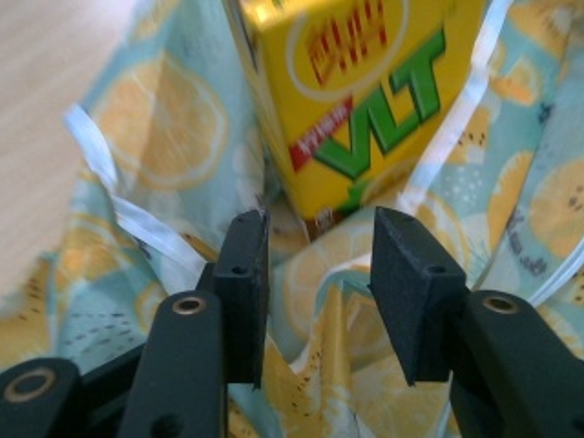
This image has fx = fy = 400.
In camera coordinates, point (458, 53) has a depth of 4.8 in.
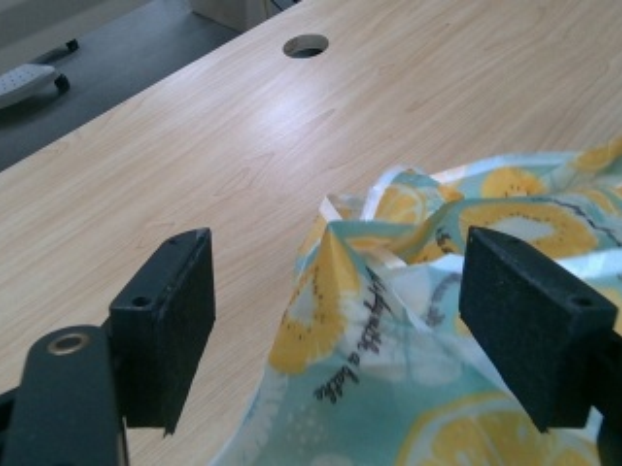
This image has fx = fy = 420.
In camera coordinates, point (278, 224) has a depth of 11.7 in.
